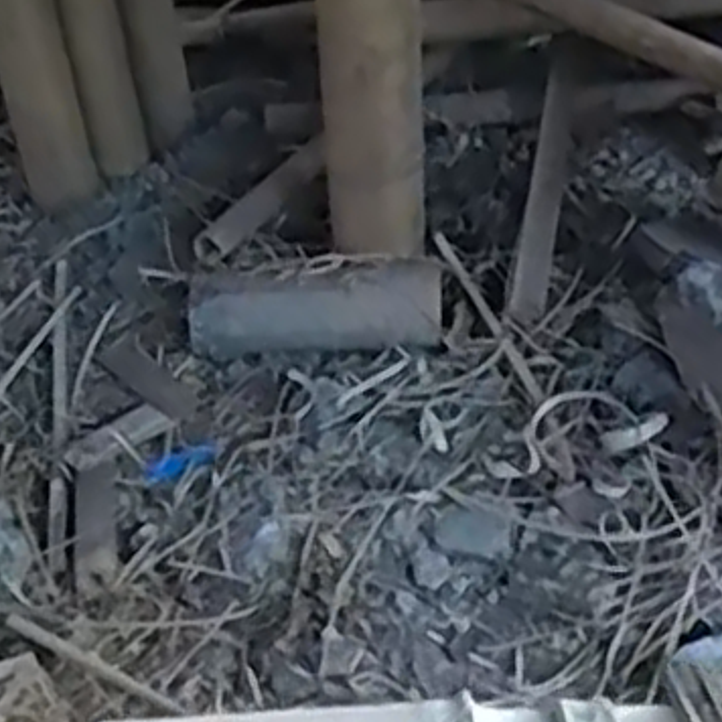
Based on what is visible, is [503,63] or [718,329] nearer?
[718,329]

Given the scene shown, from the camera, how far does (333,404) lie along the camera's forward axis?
122.9 cm

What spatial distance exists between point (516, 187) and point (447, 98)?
6.51 inches

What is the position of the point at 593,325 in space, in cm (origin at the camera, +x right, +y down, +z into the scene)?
(24.2, -3.7, 130.4)

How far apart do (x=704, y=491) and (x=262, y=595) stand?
0.395 m

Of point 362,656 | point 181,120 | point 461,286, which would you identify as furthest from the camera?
point 181,120

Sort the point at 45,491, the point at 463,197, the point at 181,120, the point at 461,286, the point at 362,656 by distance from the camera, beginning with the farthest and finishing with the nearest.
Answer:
1. the point at 181,120
2. the point at 463,197
3. the point at 461,286
4. the point at 45,491
5. the point at 362,656

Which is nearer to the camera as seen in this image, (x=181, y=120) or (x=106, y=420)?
(x=106, y=420)

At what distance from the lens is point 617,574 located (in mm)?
1060

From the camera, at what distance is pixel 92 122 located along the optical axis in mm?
1544

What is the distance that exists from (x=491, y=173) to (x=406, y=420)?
16.03 inches

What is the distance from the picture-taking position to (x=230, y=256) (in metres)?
1.318

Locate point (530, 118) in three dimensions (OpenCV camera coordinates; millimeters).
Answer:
(218, -312, 1597)

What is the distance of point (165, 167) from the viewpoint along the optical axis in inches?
63.49

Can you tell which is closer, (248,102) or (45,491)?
(45,491)

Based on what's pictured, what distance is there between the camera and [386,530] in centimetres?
110.4

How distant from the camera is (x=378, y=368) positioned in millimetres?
1268

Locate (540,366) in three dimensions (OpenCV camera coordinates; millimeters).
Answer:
(179, 5, 1253)

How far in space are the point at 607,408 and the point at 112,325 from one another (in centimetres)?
52.5

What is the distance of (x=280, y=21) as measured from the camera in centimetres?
168.5

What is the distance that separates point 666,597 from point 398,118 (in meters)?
0.509

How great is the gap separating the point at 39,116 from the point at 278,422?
570mm

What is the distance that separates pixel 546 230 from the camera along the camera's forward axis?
131.4 cm
